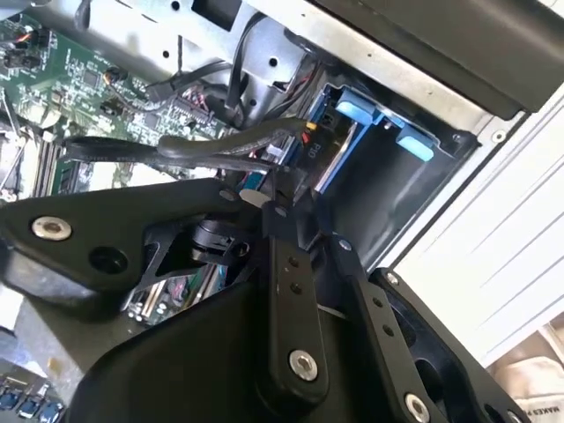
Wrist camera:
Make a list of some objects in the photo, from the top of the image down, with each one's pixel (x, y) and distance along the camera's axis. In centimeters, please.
green circuit board: [57, 81], 29.7 cm
beige fabric item: [536, 384], 55.5 cm

